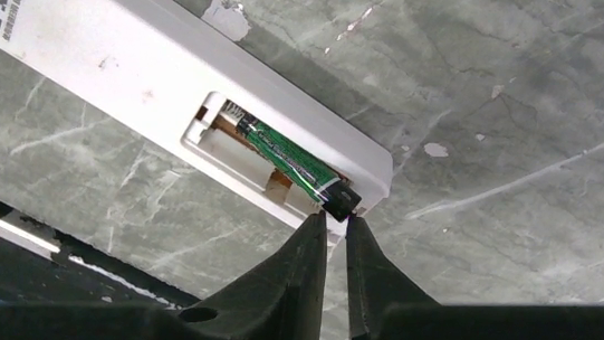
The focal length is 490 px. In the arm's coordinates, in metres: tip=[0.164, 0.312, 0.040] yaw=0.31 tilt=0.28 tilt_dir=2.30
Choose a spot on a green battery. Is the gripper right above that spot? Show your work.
Green battery: pixel (285, 161)
Where the gripper would land: (348, 165)
Offset right in the image ≈ -0.015 m
Offset up in the image ≈ 0.018 m
Image right, in the arm's axes = (cos(yaw), sin(yaw)) = (cos(0.31), sin(0.31)) = (0.952, 0.305)
Image up, in the arm's axes = (-sin(yaw), cos(yaw)) = (-0.305, 0.952)
Move = offset right * image right + offset up * image up = -0.015 * (0.952, 0.305) + 0.018 * (-0.305, 0.952) = (-0.020, 0.013) m
Goal = tip + move = (0.164, 0.312) + (-0.020, 0.013) = (0.144, 0.325) m
Length of the move = sqrt((-0.020)^2 + 0.013^2) = 0.024 m
Lined up (within 0.02 m)? 0.024 >= 0.02, so no
